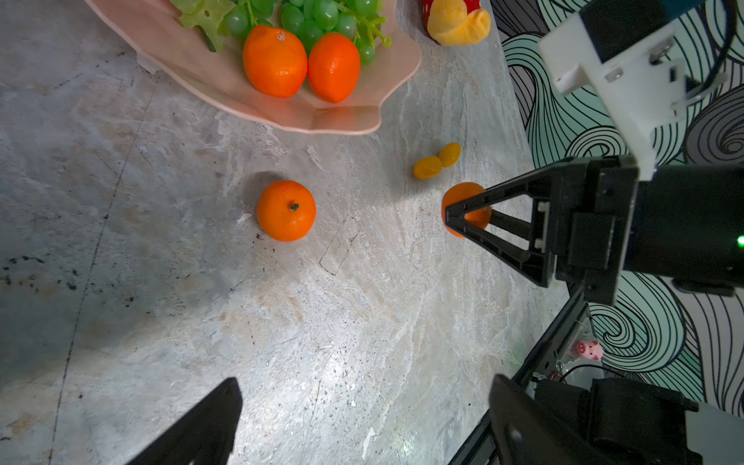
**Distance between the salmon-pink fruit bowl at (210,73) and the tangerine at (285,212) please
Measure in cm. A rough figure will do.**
9 cm.

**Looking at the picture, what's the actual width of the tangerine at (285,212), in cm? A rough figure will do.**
4 cm.

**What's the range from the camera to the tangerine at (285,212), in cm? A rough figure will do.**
18 cm.

